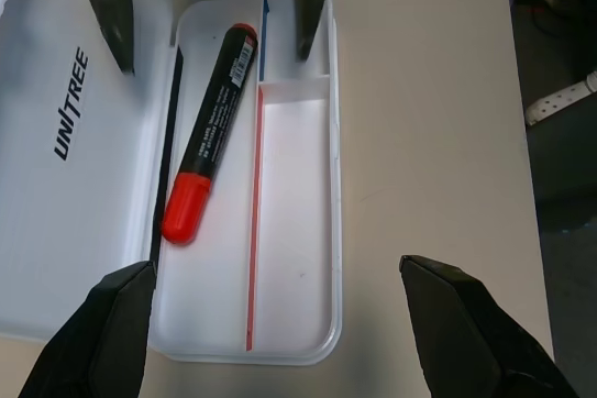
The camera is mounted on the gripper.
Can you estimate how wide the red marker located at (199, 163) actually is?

The red marker located at (199, 163): about 0.7 inches.

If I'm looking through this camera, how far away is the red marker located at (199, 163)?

About 8.2 inches.

